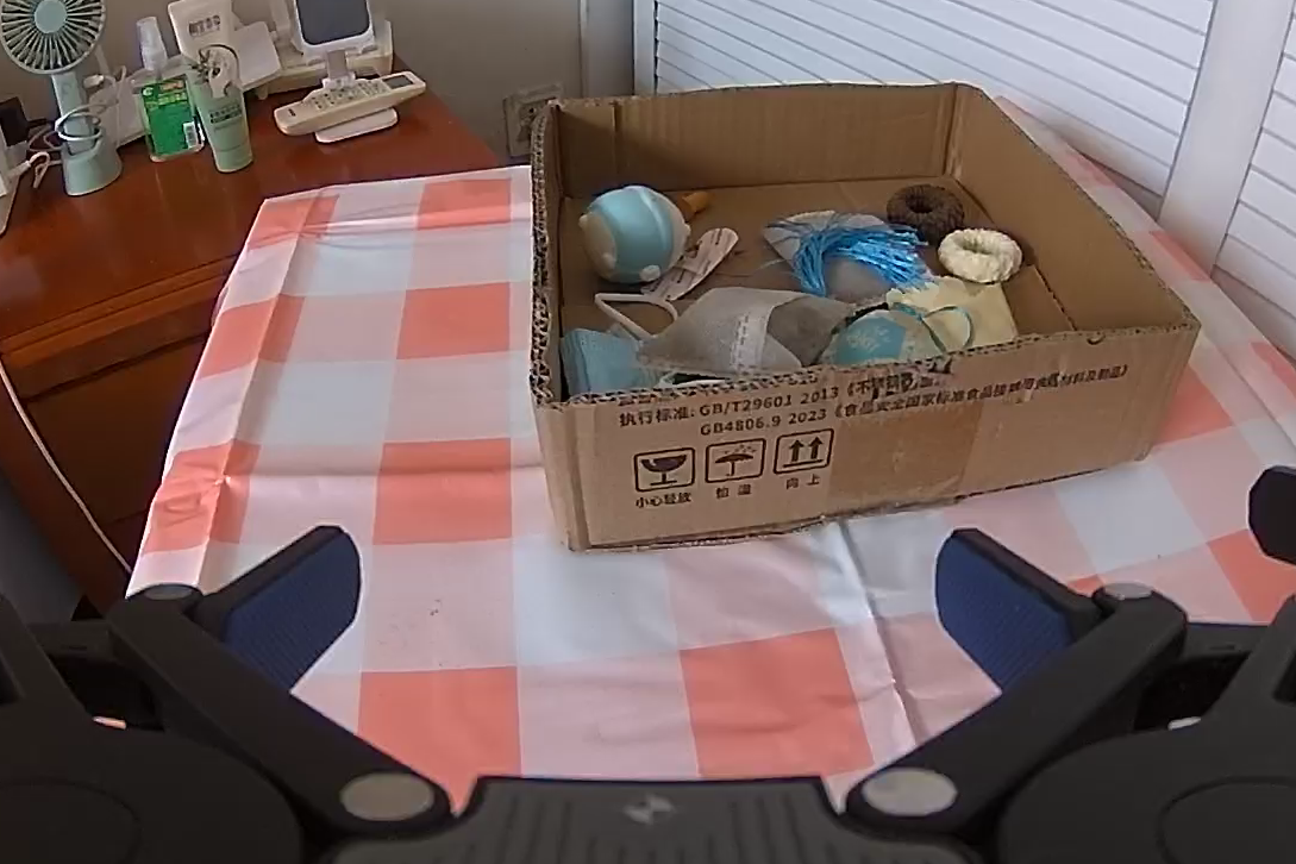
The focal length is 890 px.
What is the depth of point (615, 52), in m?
1.138
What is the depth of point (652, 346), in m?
0.352
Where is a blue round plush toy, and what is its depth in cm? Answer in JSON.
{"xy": [636, 230], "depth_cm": 40.6}
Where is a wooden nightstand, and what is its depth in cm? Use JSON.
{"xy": [100, 265], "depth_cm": 58.6}
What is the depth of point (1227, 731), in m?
0.059
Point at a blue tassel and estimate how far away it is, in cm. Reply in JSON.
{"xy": [855, 250], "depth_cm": 41.0}
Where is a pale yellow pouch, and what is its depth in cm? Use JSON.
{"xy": [966, 314], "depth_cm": 38.0}
